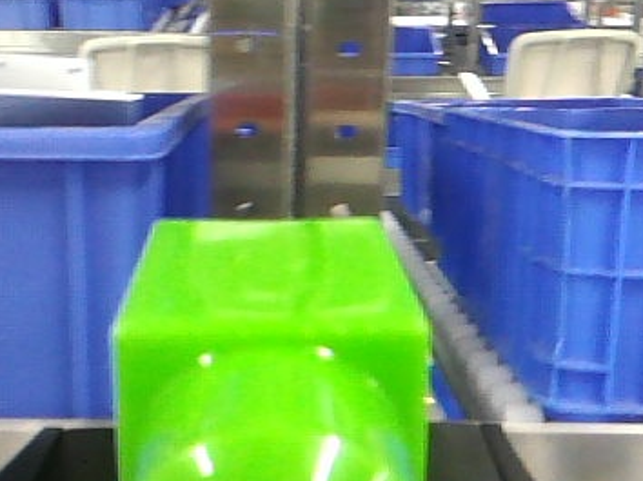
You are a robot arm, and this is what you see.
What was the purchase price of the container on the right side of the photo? The price of the container cannot be determined from the photo.
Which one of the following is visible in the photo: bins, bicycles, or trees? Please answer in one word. Bins
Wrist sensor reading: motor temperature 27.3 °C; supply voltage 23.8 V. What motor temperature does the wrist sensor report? The wrist sensor reports a motor temperature of 27.3 °C.
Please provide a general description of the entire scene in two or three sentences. A glossy, bright green object with a block-like shape is in the foreground, close to the camera. Plastic containers stand on either side behind it, with metal uprights between them. Further containers and equipment appear blurred in the background, suggesting an industrial or storage setting.
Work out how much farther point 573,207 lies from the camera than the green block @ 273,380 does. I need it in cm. ~42.4cm
